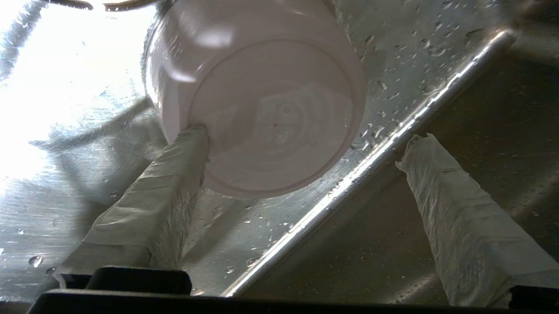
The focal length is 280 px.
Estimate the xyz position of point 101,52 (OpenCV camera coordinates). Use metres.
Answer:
(-0.083, -0.049, 0.129)

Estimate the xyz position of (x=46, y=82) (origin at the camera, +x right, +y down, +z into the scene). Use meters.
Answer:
(-0.108, -0.035, 0.128)

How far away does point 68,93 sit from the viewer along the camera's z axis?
0.134m

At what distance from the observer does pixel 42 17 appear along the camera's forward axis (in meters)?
0.116

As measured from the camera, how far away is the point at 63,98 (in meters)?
0.136

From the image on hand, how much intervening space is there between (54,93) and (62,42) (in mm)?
26

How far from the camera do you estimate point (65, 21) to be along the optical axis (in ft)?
0.385

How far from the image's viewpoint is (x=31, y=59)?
0.122 metres

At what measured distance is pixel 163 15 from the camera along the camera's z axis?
0.130 m

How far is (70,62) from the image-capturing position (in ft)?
0.410

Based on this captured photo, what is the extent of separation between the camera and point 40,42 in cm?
11.9
